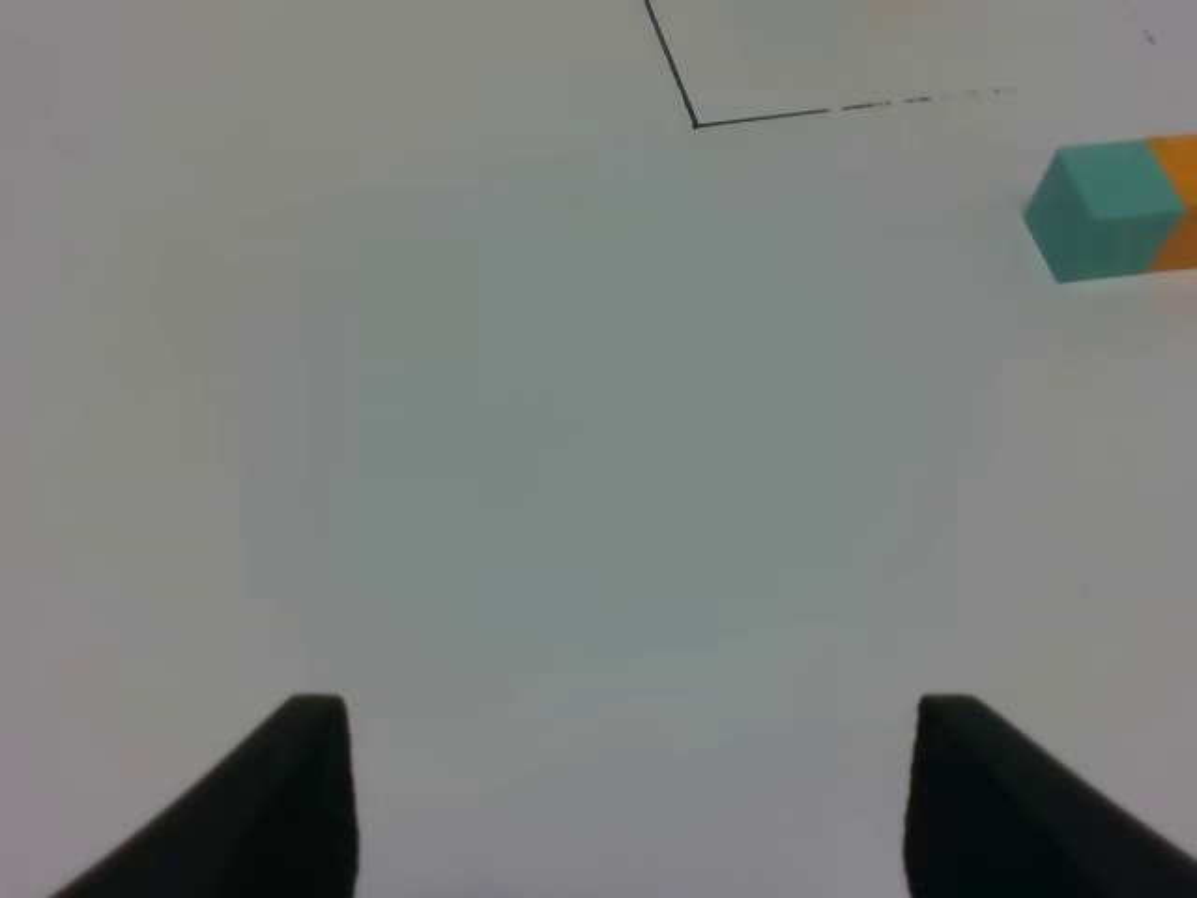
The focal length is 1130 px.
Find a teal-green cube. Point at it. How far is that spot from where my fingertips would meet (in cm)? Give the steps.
Where the fingertips would meet: pixel (639, 732), depth ≈ 12.4 cm
Teal-green cube: pixel (1104, 210), depth ≈ 46.1 cm
Forward = object depth - fingertip depth = 46.1 - 12.4 = 33.7 cm
Right of the fingertips ≈ 19.6 cm
Down from the fingertips ≈ -12.9 cm
Straight-line distance = √(forward² + right² + down²) = √(33.7² + 19.6² + (-12.9)²) = 41.1 cm
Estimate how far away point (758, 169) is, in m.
0.522
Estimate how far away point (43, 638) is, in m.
0.365
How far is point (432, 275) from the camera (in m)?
0.472
